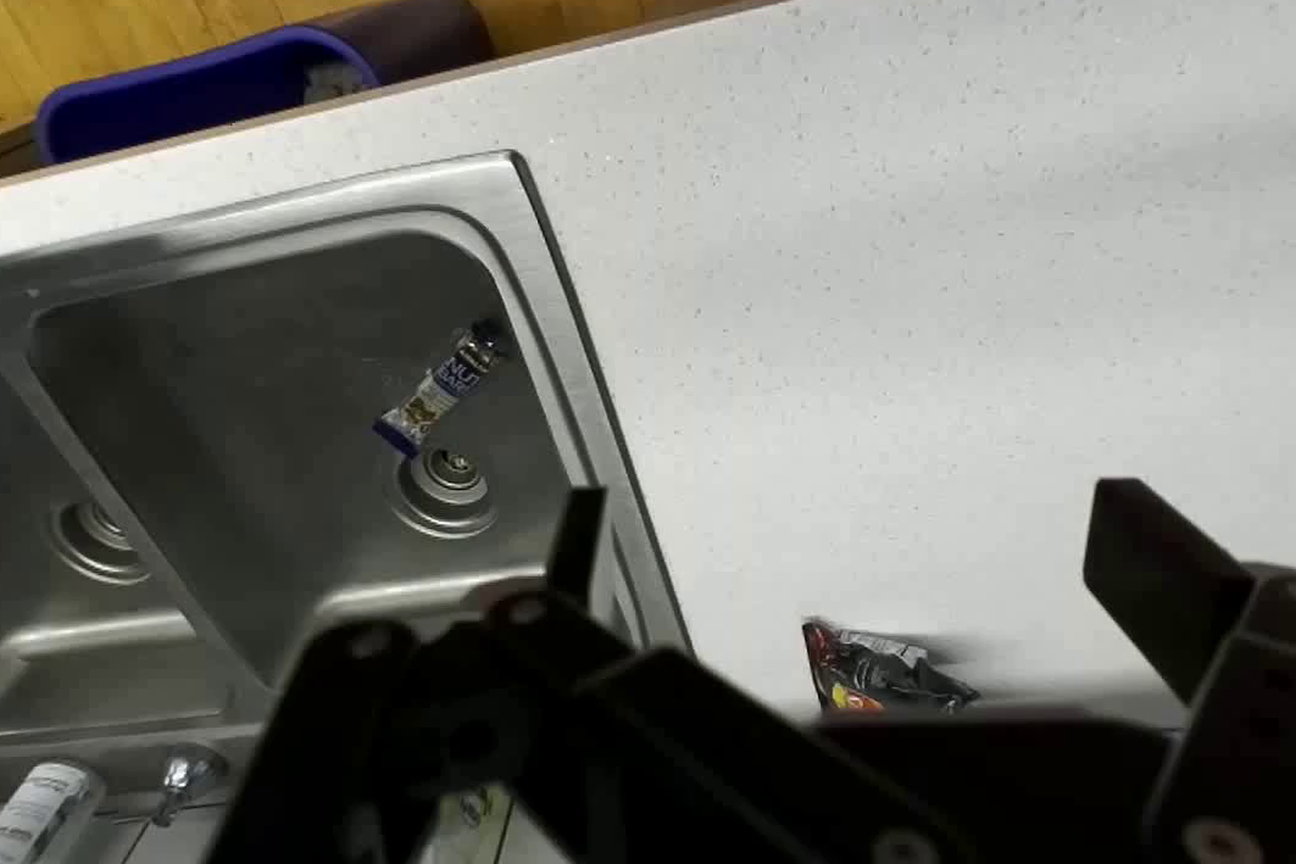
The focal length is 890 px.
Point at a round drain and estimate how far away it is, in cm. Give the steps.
Location: (92, 545)
Endpoints: (59, 510), (129, 584)
Size in pixels = sqrt((129 - 59)^2 + (584 - 510)^2) = 102 px
Physical size ≈ 10.1 cm
Depth = focal length * physical size / size in pixels = 890 * 10.1 / 102 = 88.1 cm
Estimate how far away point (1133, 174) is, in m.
0.498
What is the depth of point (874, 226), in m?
0.526
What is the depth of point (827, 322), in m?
0.563
